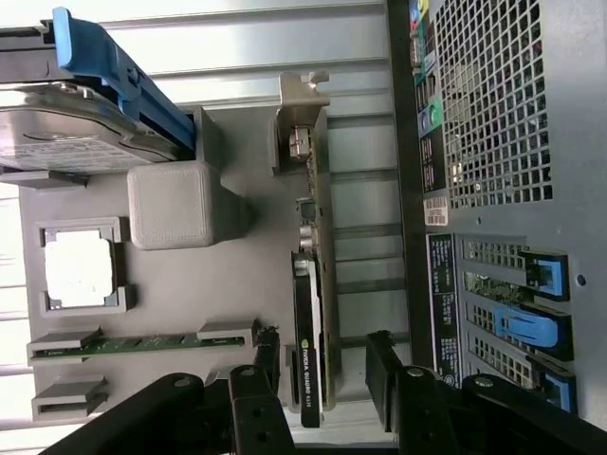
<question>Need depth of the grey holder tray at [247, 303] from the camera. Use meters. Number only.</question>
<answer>0.264</answer>
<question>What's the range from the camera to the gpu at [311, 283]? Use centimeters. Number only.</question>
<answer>18.8</answer>
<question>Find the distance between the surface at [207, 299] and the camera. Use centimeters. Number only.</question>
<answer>26.3</answer>
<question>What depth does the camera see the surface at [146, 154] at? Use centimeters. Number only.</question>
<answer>19.8</answer>
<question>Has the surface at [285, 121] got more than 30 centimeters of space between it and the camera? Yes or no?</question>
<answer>No</answer>
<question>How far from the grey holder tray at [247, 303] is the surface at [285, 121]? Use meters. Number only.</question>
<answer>0.142</answer>
